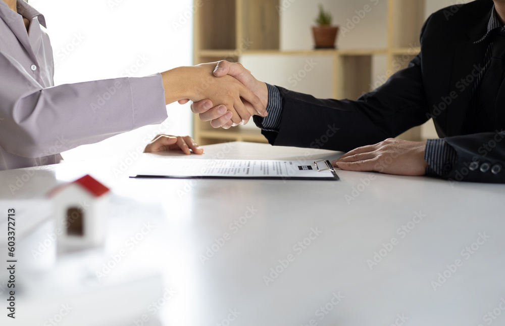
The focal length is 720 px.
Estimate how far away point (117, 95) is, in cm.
102.8
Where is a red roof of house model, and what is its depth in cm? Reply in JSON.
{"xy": [85, 185], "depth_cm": 79.2}
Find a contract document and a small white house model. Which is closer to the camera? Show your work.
Contract document: at (236, 169), depth: about 101.6 cm
Small white house model: at (81, 214), depth: about 75.9 cm
Comparison: 75.9 < 101.6
Closer to the camera: small white house model
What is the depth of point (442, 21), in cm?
133.0
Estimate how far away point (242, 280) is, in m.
0.723
